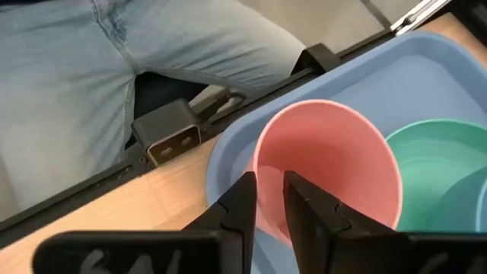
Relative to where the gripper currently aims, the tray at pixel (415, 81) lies 196 mm right and 18 mm up.
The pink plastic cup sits 51 mm from the gripper's fingertips.
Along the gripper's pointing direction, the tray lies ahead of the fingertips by 205 mm.
